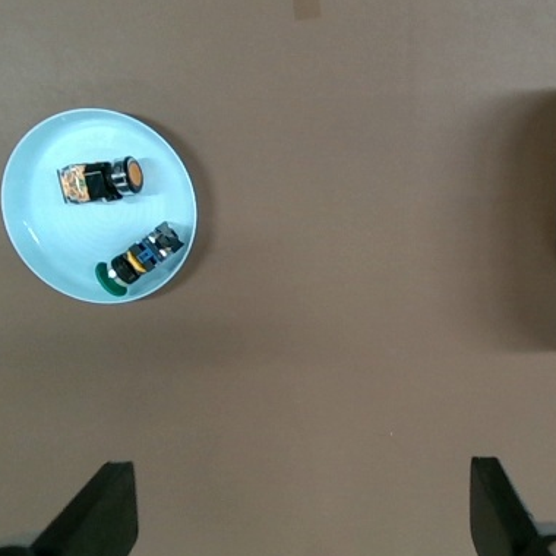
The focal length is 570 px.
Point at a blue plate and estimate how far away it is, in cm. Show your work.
Position in the image: (34, 212)
Opposite edges: (27, 133), (171, 278)
Span in pixels = sqrt((171 - 27)**2 + (278 - 133)**2) = 204 px
Physical span ~ 18.9 cm
Depth = focal length * physical span / span in pixels = 570 * 18.9 / 204 = 52.8 cm
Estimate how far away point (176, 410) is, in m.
0.600
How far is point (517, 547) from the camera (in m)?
0.112
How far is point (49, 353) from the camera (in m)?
0.588
